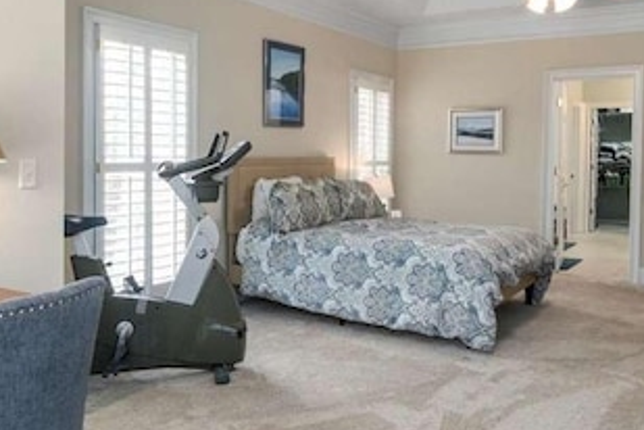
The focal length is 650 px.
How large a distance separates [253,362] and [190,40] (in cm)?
246

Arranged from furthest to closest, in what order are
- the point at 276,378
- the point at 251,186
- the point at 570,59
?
the point at 570,59
the point at 251,186
the point at 276,378

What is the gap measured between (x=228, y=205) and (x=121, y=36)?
5.14 ft

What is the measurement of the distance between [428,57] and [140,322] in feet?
16.6

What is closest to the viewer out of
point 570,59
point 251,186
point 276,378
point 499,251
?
point 276,378

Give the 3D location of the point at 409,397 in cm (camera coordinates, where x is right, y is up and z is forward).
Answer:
(47, -97, 350)

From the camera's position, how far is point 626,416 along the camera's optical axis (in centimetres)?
322

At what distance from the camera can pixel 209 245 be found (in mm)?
3763

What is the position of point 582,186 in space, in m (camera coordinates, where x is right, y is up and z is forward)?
(4.15, 0.45, 10.14)

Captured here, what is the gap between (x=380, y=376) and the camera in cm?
382

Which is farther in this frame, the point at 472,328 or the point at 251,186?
the point at 251,186

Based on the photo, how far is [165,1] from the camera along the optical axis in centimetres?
475

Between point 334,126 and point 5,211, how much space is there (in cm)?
404

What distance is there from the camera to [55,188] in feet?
10.4

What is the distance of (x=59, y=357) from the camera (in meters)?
1.64

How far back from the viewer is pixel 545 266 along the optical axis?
5270 mm

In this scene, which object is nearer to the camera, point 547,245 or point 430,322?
point 430,322

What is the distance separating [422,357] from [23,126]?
2.65 m

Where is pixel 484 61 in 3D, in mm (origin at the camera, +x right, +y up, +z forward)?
(1829, 1722, 7145)

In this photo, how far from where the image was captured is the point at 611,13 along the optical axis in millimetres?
6334

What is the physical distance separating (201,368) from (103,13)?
237 cm

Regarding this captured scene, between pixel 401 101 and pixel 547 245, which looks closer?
pixel 547 245

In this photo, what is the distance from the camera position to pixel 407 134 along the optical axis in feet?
25.3
